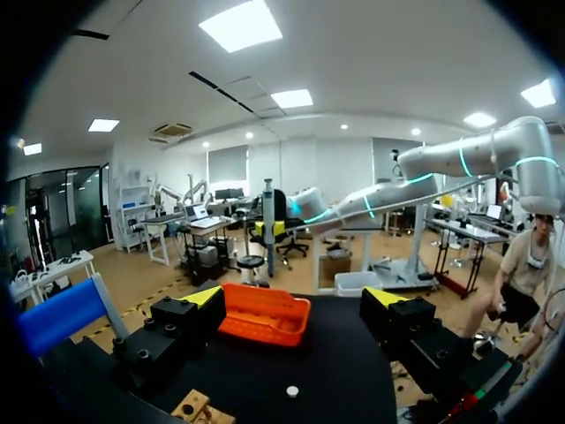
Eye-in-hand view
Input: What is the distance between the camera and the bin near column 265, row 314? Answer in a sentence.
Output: The depth is 0.54 metres.
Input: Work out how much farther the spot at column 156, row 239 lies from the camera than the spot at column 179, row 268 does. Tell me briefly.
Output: Looks like 1.32 metres.
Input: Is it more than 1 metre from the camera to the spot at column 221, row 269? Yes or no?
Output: Yes
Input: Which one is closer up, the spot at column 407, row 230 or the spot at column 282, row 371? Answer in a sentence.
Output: The spot at column 282, row 371 is nearer the lens.
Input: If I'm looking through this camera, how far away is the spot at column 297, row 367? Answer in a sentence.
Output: The spot at column 297, row 367 sits about 0.34 metres away.
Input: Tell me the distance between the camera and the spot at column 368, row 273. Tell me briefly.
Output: Approximately 1.70 metres.
